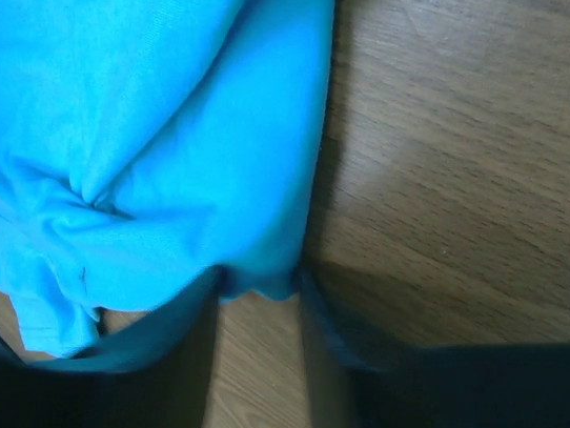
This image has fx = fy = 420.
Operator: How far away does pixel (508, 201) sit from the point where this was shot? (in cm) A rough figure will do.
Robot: 11 cm
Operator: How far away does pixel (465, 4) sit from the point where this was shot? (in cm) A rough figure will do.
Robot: 10 cm
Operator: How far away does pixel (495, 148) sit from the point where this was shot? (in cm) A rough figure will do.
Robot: 10 cm
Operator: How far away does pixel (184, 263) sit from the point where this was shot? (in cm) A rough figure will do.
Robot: 17 cm
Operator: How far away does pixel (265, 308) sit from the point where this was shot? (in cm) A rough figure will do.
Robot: 17 cm
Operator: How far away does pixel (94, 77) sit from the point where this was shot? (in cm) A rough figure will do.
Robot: 18 cm
